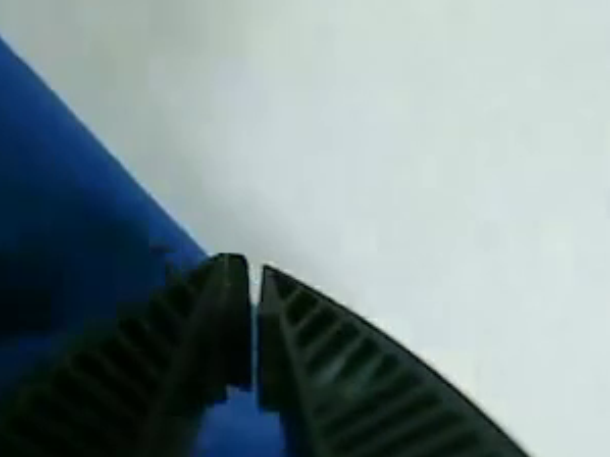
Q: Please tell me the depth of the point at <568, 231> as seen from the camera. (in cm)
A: 20.1
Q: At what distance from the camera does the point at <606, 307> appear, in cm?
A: 20.4
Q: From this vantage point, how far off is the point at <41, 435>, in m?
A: 0.097
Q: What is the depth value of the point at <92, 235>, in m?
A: 0.163
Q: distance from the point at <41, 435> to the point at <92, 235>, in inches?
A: 2.7
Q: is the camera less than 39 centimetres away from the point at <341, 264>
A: Yes.
